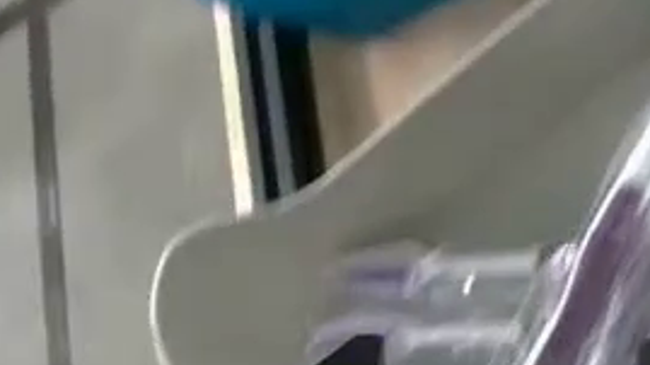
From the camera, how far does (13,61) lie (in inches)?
77.82

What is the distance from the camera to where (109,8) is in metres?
1.784

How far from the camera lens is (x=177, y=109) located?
159.6 centimetres

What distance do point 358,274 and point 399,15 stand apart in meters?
0.096

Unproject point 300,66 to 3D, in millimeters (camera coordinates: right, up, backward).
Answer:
(-8, 43, -301)

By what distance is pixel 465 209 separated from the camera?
24.0cm

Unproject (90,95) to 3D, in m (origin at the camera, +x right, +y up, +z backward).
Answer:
(-0.483, 0.179, -1.776)

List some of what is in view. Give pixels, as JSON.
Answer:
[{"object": "clear bin", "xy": [402, 216]}]

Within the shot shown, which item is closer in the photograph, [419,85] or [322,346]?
[322,346]

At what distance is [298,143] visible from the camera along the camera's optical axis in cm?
28.8

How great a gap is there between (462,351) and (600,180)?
0.064 metres

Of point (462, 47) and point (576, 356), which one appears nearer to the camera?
point (576, 356)

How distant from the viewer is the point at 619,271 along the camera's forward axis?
179 mm

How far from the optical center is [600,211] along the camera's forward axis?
0.607ft

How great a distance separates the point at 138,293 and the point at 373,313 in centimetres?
140.8

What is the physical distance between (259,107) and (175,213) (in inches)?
50.62

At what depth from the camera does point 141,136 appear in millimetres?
1649

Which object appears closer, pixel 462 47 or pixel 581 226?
pixel 581 226
